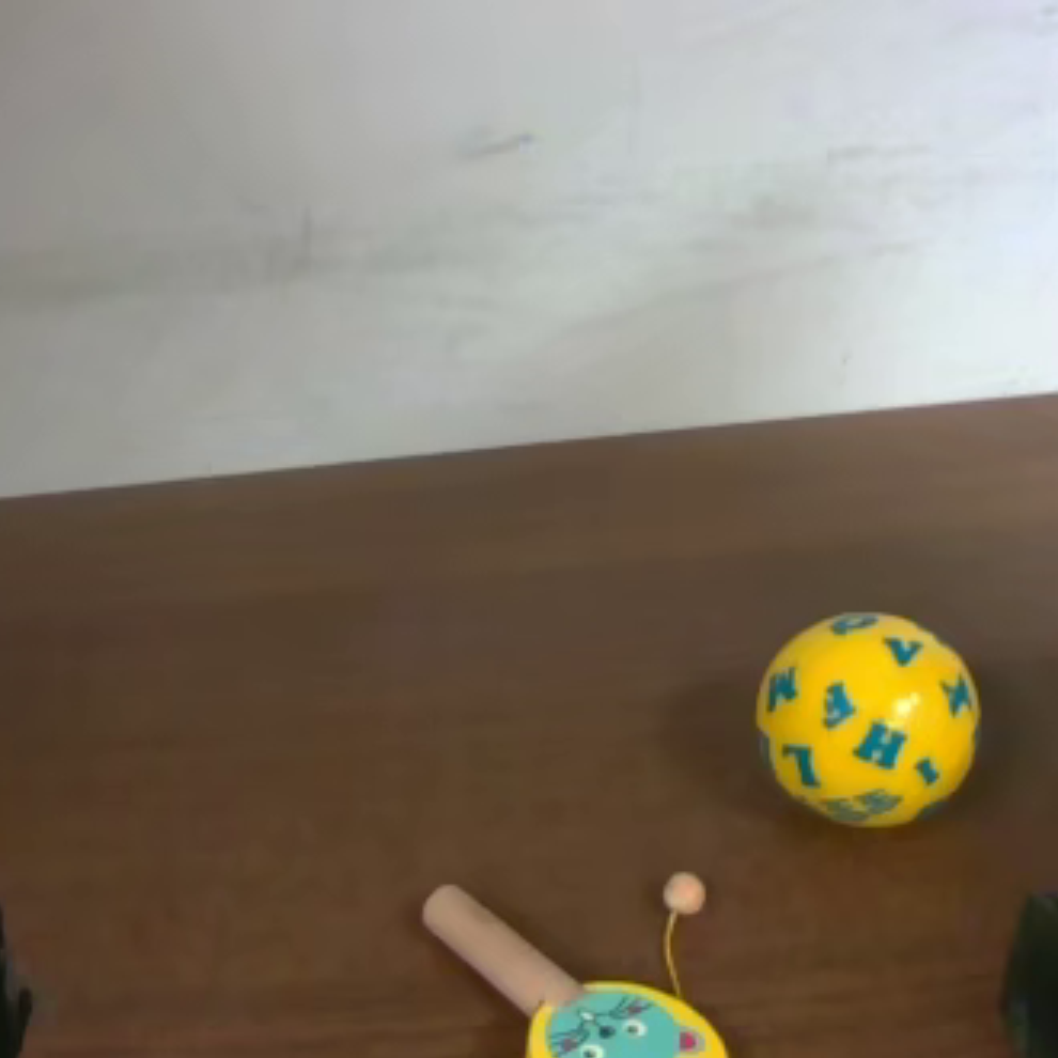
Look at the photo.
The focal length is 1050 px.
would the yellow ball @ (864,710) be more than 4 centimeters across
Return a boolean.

true

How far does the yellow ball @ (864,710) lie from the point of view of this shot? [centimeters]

Close to 31 centimeters.

